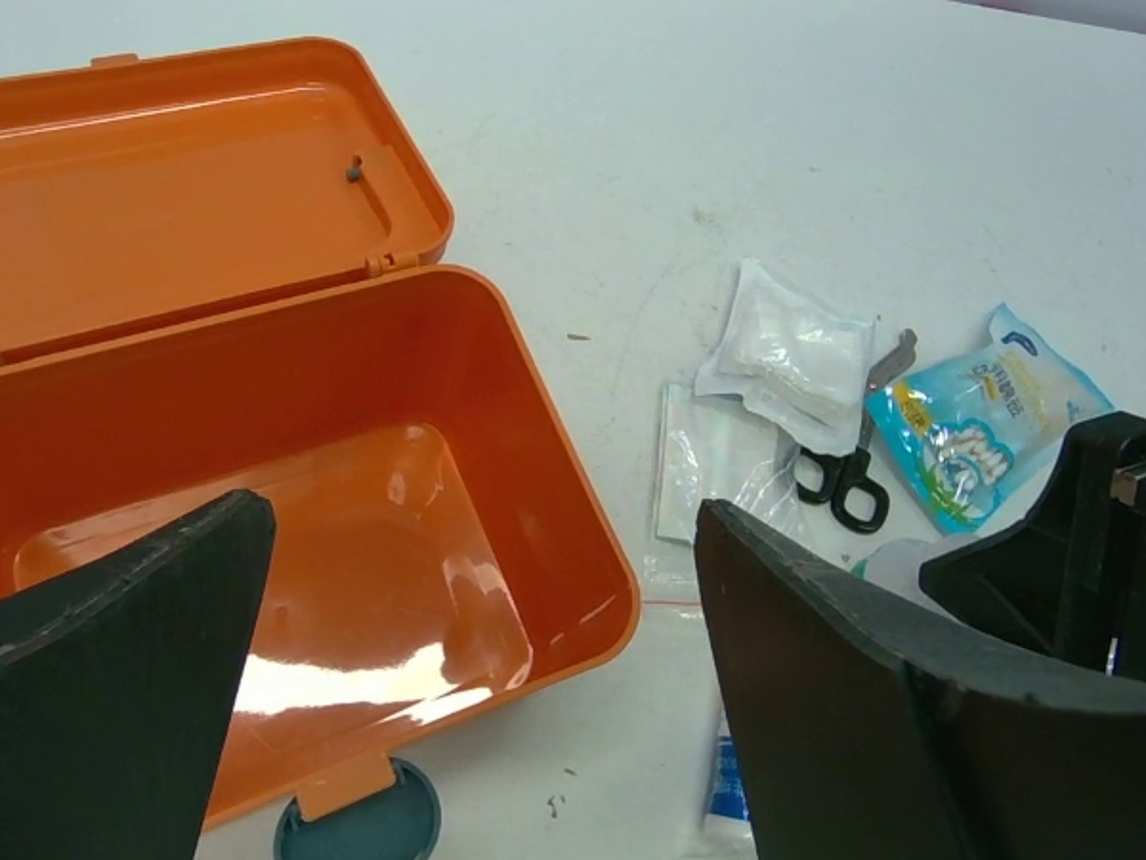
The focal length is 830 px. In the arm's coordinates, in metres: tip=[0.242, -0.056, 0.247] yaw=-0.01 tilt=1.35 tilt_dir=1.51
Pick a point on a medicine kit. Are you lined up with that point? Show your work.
Medicine kit: at (275, 379)
Going straight down, the gripper lands at: (382, 694)
Gap right in the image: about -0.057 m
Gap up in the image: about 0.108 m
Image right, in the arm's axes = (cos(yaw), sin(yaw)) = (cos(-0.01), sin(-0.01)) = (1.000, -0.010)
Image up, in the arm's axes = (-sin(yaw), cos(yaw)) = (0.010, 1.000)
Move = gap right * image right + gap up * image up = -0.057 * (1.000, -0.010) + 0.108 * (0.010, 1.000) = (-0.056, 0.109) m
New position = tip + move = (0.242, -0.056) + (-0.056, 0.109) = (0.186, 0.053) m
Distance to move = sqrt((-0.056)^2 + 0.109^2) = 0.123 m
Lined up (within 0.02 m)? 0.123 >= 0.02, so no
